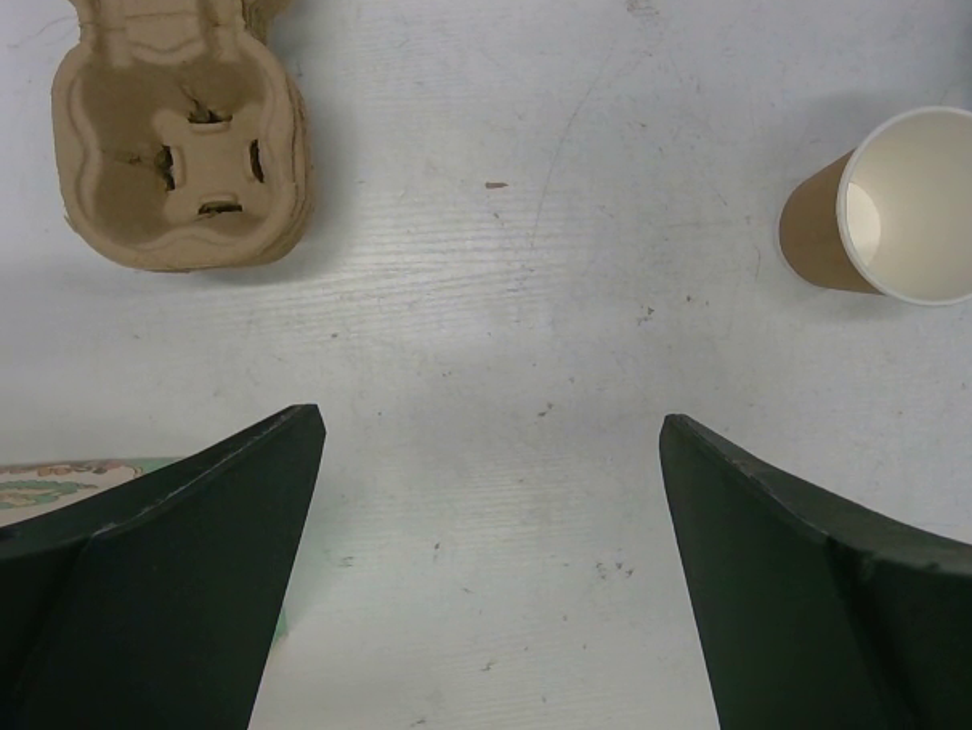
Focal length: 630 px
Which is the shorter reach from the fingertips, the kraft cup at 915,220 or the small brown kraft-paper cup at 810,233?
1) the kraft cup
2) the small brown kraft-paper cup
2)
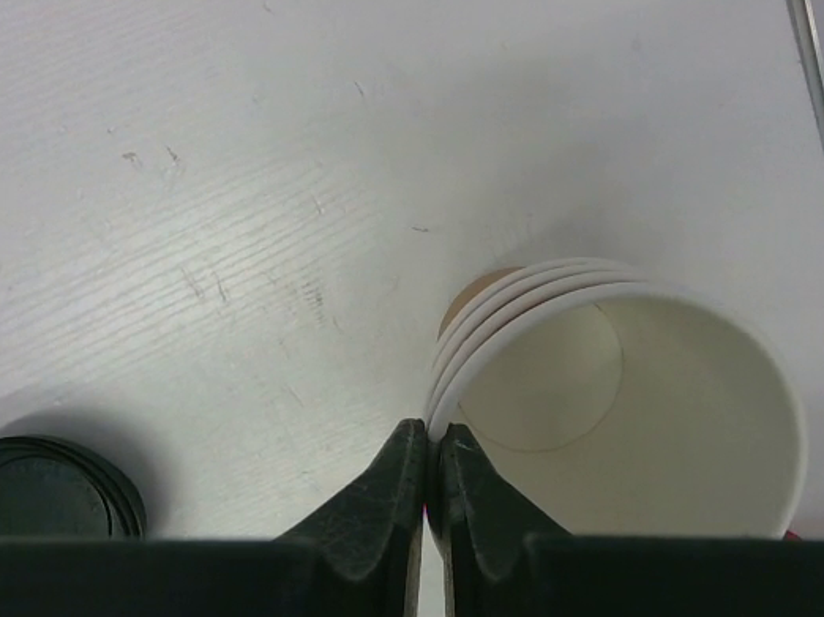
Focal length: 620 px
Which is the shorter reach from the fingertips, the kraft cup at 630,404 or the black lid at 10,485?
1) the black lid
2) the kraft cup
2)
